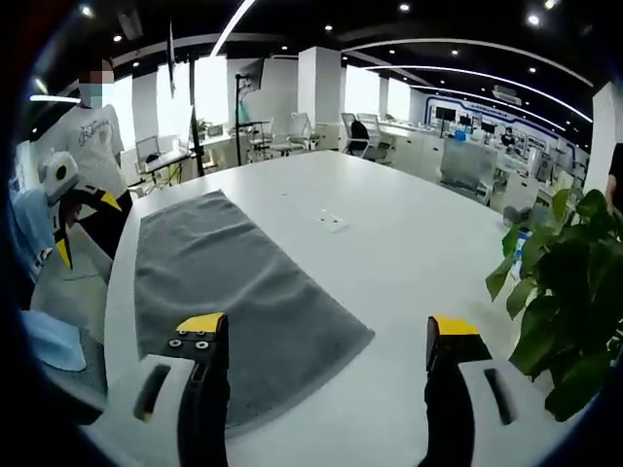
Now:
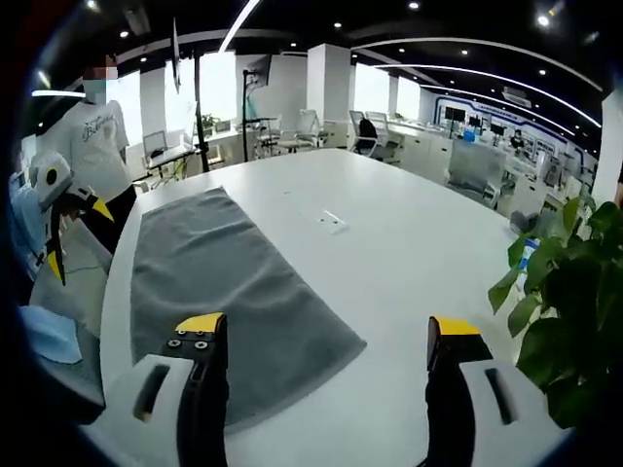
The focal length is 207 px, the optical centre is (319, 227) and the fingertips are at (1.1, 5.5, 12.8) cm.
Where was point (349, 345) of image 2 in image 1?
[357, 337]
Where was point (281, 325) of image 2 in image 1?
[286, 322]
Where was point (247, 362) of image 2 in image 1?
[256, 359]
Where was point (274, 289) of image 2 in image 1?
[280, 286]
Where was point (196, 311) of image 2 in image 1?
[202, 311]
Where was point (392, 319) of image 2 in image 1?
[396, 311]
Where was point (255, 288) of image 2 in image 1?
[262, 286]
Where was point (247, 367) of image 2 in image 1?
[256, 364]
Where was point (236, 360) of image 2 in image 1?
[239, 359]
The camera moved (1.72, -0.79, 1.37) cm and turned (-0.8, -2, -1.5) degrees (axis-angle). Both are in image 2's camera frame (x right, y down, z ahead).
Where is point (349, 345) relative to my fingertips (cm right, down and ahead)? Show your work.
Same point in image 1: (357, 337)
Lens distortion: large, but it has little effect on this depth
Without the rotation = (357, 337) rotated by (0.8, 2, 1.5) degrees = (361, 335)
Shift in x = 361 - 349 = 12 px
Pixels from centre = 361 - 319 = 42 px
Depth = (focal length * move right - pixels from centre * move ahead) / shift = (207 * 1.72 - 42 * 1.37) / 12 = (356.04 - 57.54) / 12 = 298.5 / 12 = 24.9 cm
Right of the camera: about 4.1 cm
Down from the camera: about 16.4 cm
Offset = (right, down, depth) - fingertips = (4.1, 16.4, 24.9) - (1.1, 5.5, 12.8) = (3.0, 10.9, 12.1) cm
Between the fingers? no
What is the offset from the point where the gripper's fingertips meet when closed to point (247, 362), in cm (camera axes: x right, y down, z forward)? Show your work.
Same point in image 1: (256, 359)
Lens distortion: too large to triangulate
Estimated depth: about 21.5 cm
Right of the camera: about -9.4 cm
Down from the camera: about 17.7 cm
Offset = (right, down, depth) - fingertips = (-9.4, 17.7, 21.5) - (1.1, 5.5, 12.8) = (-10.5, 12.2, 8.7) cm
Between the fingers? no
